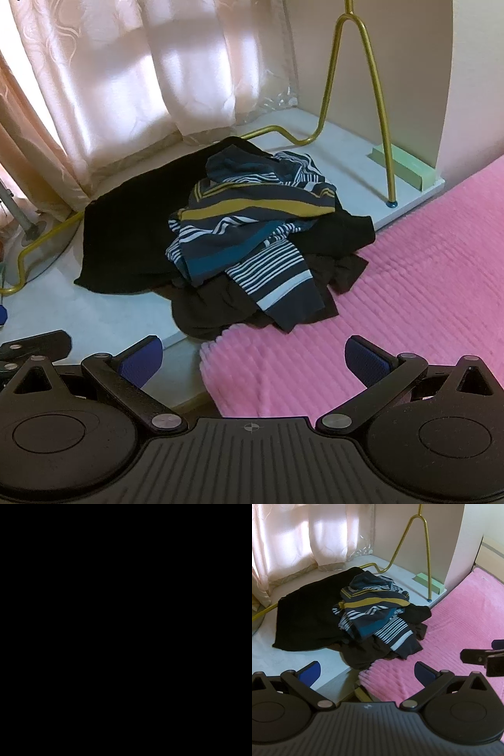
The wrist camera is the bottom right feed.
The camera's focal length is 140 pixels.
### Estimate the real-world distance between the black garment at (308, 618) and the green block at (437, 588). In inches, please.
approximately 30.5 inches

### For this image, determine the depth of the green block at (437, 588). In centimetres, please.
approximately 85.9 centimetres

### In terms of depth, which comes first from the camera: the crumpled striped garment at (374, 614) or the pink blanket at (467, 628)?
the crumpled striped garment

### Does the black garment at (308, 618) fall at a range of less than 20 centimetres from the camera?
no

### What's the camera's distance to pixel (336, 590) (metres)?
approximately 0.629 metres

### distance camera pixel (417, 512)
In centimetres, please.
approximately 68.0 centimetres

